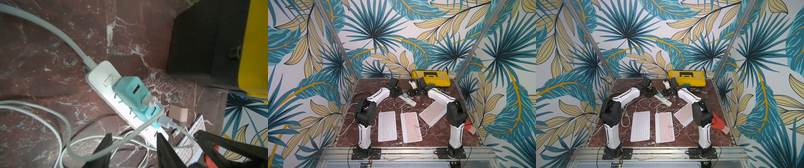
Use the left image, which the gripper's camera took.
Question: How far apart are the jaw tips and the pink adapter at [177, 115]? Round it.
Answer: approx 0.18 meters

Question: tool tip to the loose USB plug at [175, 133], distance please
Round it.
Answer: That's about 0.23 meters.

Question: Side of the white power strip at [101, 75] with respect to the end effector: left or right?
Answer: Hmm, left.

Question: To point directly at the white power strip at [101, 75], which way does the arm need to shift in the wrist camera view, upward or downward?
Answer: Camera frame says up.

